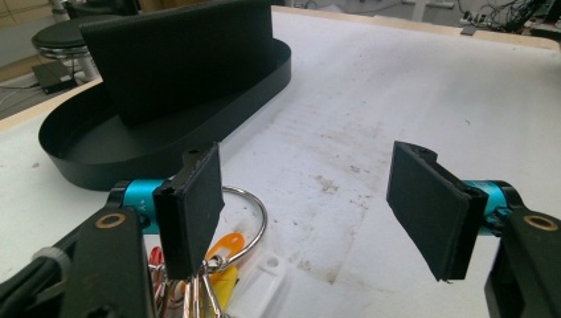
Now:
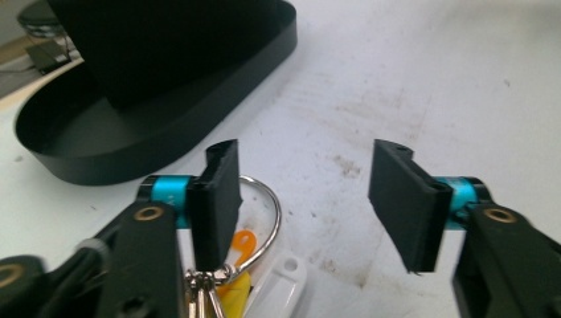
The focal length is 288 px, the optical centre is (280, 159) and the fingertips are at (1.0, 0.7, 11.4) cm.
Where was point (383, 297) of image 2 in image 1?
[349, 292]
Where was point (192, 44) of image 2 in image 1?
[199, 74]
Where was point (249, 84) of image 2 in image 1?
[247, 110]
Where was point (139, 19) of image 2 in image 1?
[155, 49]
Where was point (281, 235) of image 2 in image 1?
[265, 238]
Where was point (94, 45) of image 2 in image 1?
[114, 68]
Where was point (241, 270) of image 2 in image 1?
[230, 262]
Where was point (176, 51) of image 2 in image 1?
[185, 78]
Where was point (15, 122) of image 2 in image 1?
[38, 130]
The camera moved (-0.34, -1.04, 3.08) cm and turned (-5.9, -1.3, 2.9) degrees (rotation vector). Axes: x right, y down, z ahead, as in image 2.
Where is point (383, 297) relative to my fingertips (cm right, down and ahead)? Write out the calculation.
Match in image 1: (349, 292)
Lens distortion: small
With the camera's turn undone = (349, 292) rotated by (5.9, 1.3, -2.9) degrees = (359, 255)
Disparity in y = 255 − 297 = -42 px
Pixels from centre = 255 − 159 = 96 px
Depth = (focal length × move down − pixels from centre × move ahead) ÷ disparity = (288 × (-1.04) − 96 × 3.08) ÷ (-42) = (-299.52 − 295.68) ÷ (-42) = -595.2 ÷ (-42) = 14.2 cm
Right of the camera = (x − centre x) × depth ÷ focal length = (383 − 280) × 14.2 ÷ 288 = 5.1 cm
Down from the camera = (y − centre y) × depth ÷ focal length = (297 − 159) × 14.2 ÷ 288 = 6.8 cm
From the fingertips = (right, down, depth) − fingertips = (5.1, 6.8, 14.2) − (1.0, 0.7, 11.4) = (4.1, 6.1, 2.8) cm
Between the fingers? no
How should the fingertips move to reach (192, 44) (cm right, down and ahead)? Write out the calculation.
Match in image 1: (199, 74)
Lens distortion: small
With the camera's turn undone = (199, 74) rotated by (5.9, 1.3, -2.9) degrees = (198, 46)
Disparity in x = 198 − 192 = 6 px, too small to triangulate
Estimated depth ≈ 27.1 cm
Right of the camera = (x − centre x) × depth ÷ focal length = (192 − 280) × 27.1 ÷ 288 = -8.3 cm
Down from the camera = (y − centre y) × depth ÷ focal length = (44 − 159) × 27.1 ÷ 288 = -10.8 cm
From the fingertips = (right, down, depth) − fingertips = (-8.3, -10.8, 27.1) − (1.0, 0.7, 11.4) = (-9.3, -11.5, 15.7) cm
Between the fingers? no
